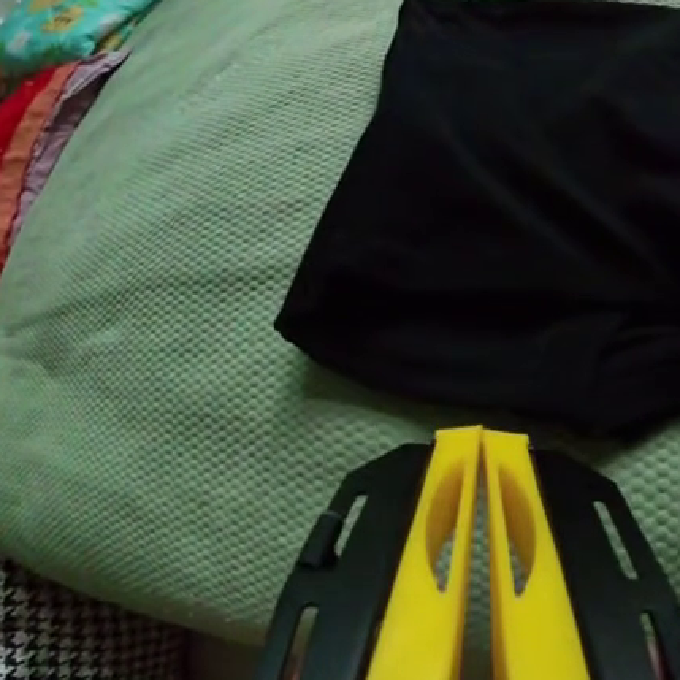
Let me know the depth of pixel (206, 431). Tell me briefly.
Roughly 33.2 centimetres.
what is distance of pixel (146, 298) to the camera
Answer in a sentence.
Its depth is about 40.6 centimetres.
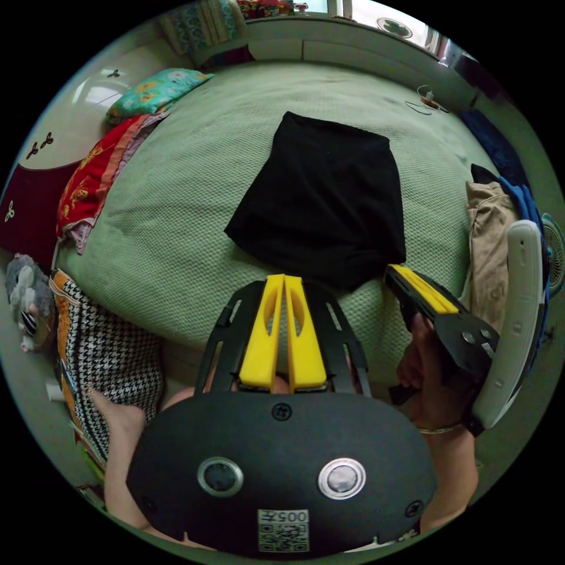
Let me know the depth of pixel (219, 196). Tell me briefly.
Roughly 28.0 centimetres.
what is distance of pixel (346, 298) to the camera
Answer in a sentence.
Its depth is about 25.1 centimetres.
